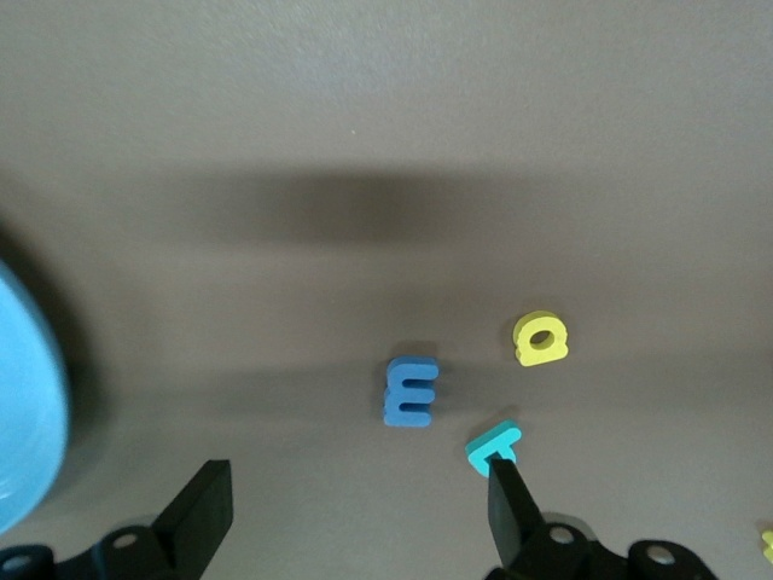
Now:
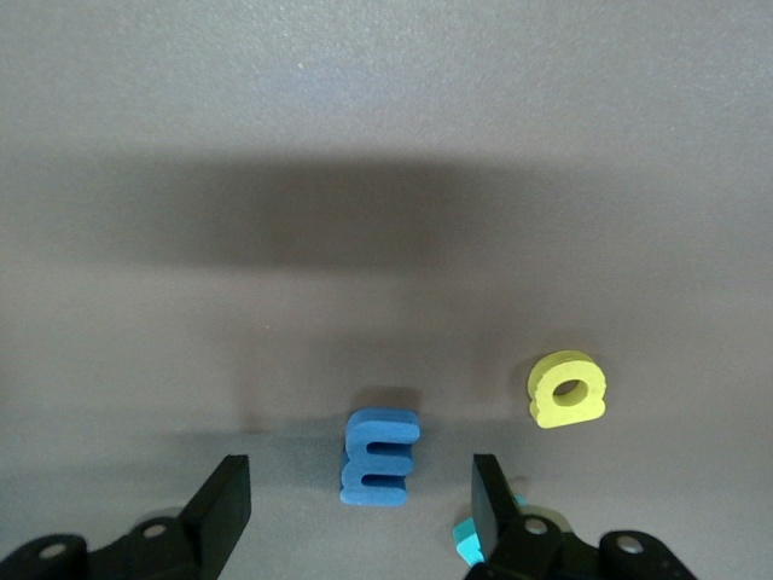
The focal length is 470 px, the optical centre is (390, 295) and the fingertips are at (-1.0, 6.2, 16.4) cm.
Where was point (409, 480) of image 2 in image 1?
[432, 407]
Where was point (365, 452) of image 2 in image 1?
[400, 386]
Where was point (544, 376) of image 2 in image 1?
[522, 328]
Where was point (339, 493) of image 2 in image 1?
[383, 417]
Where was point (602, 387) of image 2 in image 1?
[564, 335]
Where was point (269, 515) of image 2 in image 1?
[333, 436]
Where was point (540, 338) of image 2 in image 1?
[520, 302]
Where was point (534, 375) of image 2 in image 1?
[517, 328]
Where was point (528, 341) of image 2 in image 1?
[512, 303]
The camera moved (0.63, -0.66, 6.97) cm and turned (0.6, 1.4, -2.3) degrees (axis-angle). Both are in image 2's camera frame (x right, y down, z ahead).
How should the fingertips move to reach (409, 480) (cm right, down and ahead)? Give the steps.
In image 1: (432, 407)
Lens distortion: small
With the camera's turn undone = (432, 407) rotated by (-0.6, -1.4, 2.3) degrees = (416, 413)
Shift in y = 413 - 480 = -67 px
Pixels from centre = 413 - 295 = 118 px
Depth = (focal length * move down - pixels from centre * move ahead) / shift = (470 * (-0.66) - 118 * 6.97) / (-67) = (-310.2 - 822.46) / (-67) = -1132.66 / (-67) = 16.9 cm
Right of the camera = (x - centre x) * depth / focal length = (409 - 390) * 16.9 / 470 = 0.7 cm
Down from the camera = (y - centre y) * depth / focal length = (480 - 295) * 16.9 / 470 = 6.7 cm
From the fingertips = (right, down, depth) - fingertips = (0.7, 6.7, 16.9) - (-1.0, 6.2, 16.4) = (1.7, 0.5, 0.5) cm
Between the fingers? yes
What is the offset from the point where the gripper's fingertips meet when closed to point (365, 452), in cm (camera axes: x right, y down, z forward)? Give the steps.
In image 1: (400, 386)
Lens distortion: small
With the camera's turn undone = (400, 386) rotated by (-0.6, -1.4, 2.3) degrees = (385, 391)
Shift in y = 391 - 452 = -61 px
Pixels from centre = 391 - 295 = 96 px
Depth = (focal length * move down - pixels from centre * move ahead) / shift = (470 * (-0.66) - 96 * 6.97) / (-61) = (-310.2 - 669.12) / (-61) = -979.32 / (-61) = 16.1 cm
Right of the camera = (x - centre x) * depth / focal length = (365 - 390) * 16.1 / 470 = -0.9 cm
Down from the camera = (y - centre y) * depth / focal length = (452 - 295) * 16.1 / 470 = 5.4 cm
From the fingertips = (right, down, depth) - fingertips = (-0.9, 5.4, 16.1) - (-1.0, 6.2, 16.4) = (0.1, -0.8, -0.3) cm
Between the fingers? yes
